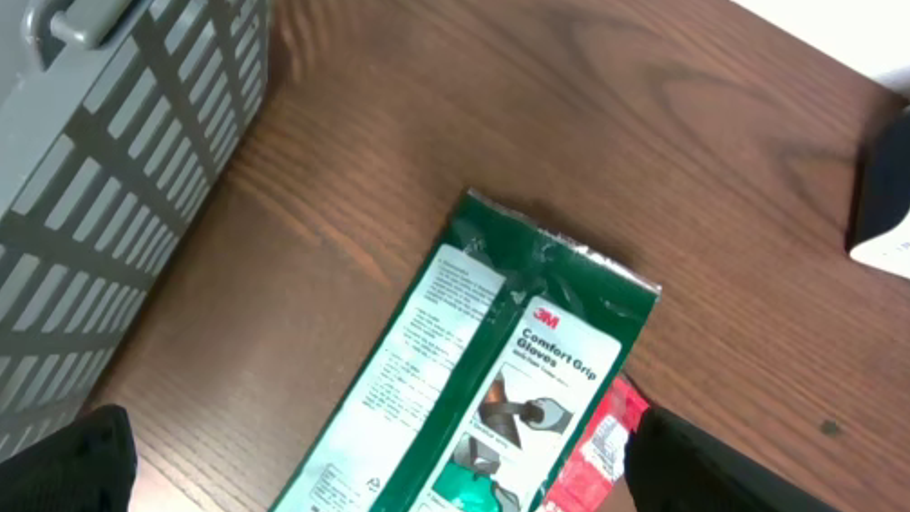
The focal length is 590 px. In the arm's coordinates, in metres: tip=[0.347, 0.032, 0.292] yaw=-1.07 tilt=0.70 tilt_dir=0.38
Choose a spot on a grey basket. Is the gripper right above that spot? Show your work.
Grey basket: pixel (24, 125)
Spot straight below the gripper: (326, 392)
Gap right in the image ≈ -0.092 m
Gap up in the image ≈ 0.076 m
Image right, in the arm's axes = (cos(yaw), sin(yaw)) = (cos(-1.07), sin(-1.07)) = (0.480, -0.877)
Image up, in the arm's axes = (-sin(yaw), cos(yaw)) = (0.877, 0.480)
Move = gap right * image right + gap up * image up = -0.092 * (0.480, -0.877) + 0.076 * (0.877, 0.480) = (0.022, 0.117) m
New position = tip + move = (0.347, 0.032) + (0.022, 0.117) = (0.369, 0.149) m
Distance to move = sqrt(0.022^2 + 0.117^2) = 0.119 m
Lined up (within 0.02 m)? 0.119 >= 0.02, so no
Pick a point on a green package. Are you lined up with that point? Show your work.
Green package: pixel (451, 433)
Spot straight below the gripper: (326, 392)
Gap right in the image ≈ 0.075 m
Gap up in the image ≈ -0.022 m
Image right, in the arm's axes = (cos(yaw), sin(yaw)) = (cos(-1.07), sin(-1.07)) = (0.480, -0.877)
Image up, in the arm's axes = (-sin(yaw), cos(yaw)) = (0.877, 0.480)
Move = gap right * image right + gap up * image up = 0.075 * (0.480, -0.877) + (-0.022) * (0.877, 0.480) = (0.017, -0.076) m
New position = tip + move = (0.347, 0.032) + (0.017, -0.076) = (0.364, -0.044) m
Distance to move = sqrt(0.017^2 + (-0.076)^2) = 0.078 m
Lined up (within 0.02 m)? 0.078 >= 0.02, so no
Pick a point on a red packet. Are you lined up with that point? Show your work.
Red packet: pixel (592, 469)
Spot straight below the gripper: (326, 392)
Gap right in the image ≈ 0.163 m
Gap up in the image ≈ -0.044 m
Image right, in the arm's axes = (cos(yaw), sin(yaw)) = (cos(-1.07), sin(-1.07)) = (0.480, -0.877)
Image up, in the arm's axes = (-sin(yaw), cos(yaw)) = (0.877, 0.480)
Move = gap right * image right + gap up * image up = 0.163 * (0.480, -0.877) + (-0.044) * (0.877, 0.480) = (0.040, -0.164) m
New position = tip + move = (0.347, 0.032) + (0.040, -0.164) = (0.387, -0.132) m
Distance to move = sqrt(0.040^2 + (-0.164)^2) = 0.169 m
Lined up (within 0.02 m)? 0.169 >= 0.02, so no
